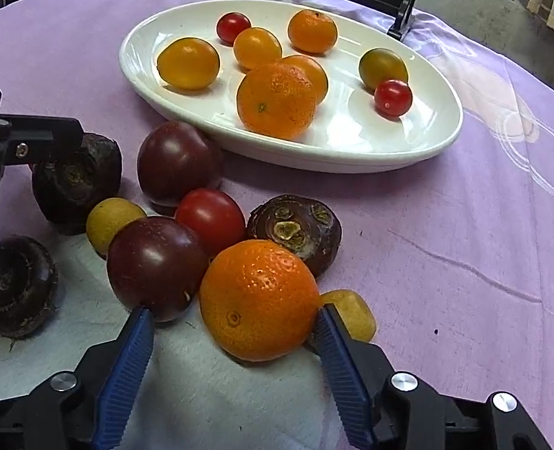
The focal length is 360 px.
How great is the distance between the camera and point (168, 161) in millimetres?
154

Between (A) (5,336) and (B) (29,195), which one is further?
(B) (29,195)

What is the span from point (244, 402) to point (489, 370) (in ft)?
0.400

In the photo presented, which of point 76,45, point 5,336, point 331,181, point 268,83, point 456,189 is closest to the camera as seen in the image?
point 5,336

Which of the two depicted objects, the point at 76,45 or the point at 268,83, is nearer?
the point at 268,83

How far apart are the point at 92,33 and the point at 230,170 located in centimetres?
23.6

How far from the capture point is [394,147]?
225mm

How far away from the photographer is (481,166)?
0.832 ft

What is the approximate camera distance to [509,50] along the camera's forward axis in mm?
807

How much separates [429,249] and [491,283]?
46 millimetres

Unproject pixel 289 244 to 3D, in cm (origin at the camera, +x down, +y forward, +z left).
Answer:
(0.8, 14.6, -0.5)

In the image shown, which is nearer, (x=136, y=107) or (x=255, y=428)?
(x=255, y=428)

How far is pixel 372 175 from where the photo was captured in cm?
21.7

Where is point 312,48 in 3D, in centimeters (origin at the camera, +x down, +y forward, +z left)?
(-15.8, 29.7, -3.5)

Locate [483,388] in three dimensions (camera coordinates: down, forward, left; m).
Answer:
(0.078, 0.140, -0.102)

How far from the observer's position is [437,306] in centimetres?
16.6

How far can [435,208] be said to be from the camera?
0.211 meters

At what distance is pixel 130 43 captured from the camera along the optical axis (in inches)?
8.60

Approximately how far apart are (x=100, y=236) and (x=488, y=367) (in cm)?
19.3

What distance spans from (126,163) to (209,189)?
6.5 cm

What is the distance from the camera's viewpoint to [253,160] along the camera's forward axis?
204 mm

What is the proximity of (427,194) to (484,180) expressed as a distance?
0.068 meters

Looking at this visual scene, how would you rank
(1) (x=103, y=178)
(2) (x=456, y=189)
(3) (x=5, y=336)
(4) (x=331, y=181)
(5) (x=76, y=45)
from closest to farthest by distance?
(3) (x=5, y=336), (1) (x=103, y=178), (4) (x=331, y=181), (2) (x=456, y=189), (5) (x=76, y=45)
